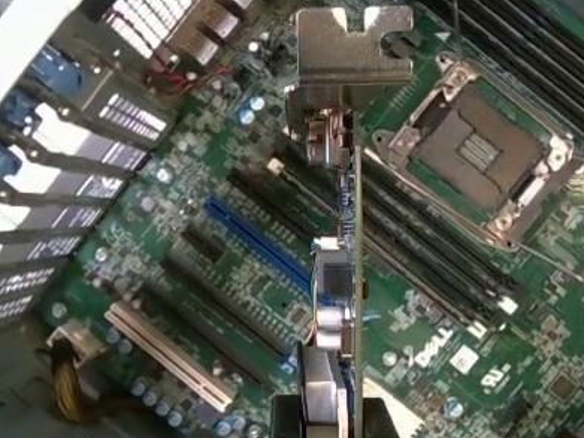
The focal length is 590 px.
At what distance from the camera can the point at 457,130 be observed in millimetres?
324

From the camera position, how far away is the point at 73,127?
240mm

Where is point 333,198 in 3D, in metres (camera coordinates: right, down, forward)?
(0.023, -0.011, 0.326)

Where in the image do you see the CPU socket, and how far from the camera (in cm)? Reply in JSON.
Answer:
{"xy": [478, 147], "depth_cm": 32.5}

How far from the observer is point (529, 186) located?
1.051 feet

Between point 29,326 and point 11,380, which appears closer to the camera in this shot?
point 11,380

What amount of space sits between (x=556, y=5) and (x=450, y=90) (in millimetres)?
74

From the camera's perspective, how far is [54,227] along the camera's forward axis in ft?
0.945

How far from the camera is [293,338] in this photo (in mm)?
332

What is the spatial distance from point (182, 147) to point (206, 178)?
2.2 cm

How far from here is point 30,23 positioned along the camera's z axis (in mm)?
185

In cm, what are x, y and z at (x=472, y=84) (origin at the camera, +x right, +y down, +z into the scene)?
(9.9, -7.4, 32.5)

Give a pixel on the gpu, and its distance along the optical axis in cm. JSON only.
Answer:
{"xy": [333, 302], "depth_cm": 14.8}

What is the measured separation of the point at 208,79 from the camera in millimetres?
332

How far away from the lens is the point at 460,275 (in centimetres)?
32.3

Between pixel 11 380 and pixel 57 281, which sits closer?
pixel 11 380

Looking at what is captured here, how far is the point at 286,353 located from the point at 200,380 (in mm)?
49

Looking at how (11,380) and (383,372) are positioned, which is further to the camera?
(383,372)

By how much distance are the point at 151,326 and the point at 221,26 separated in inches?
6.71
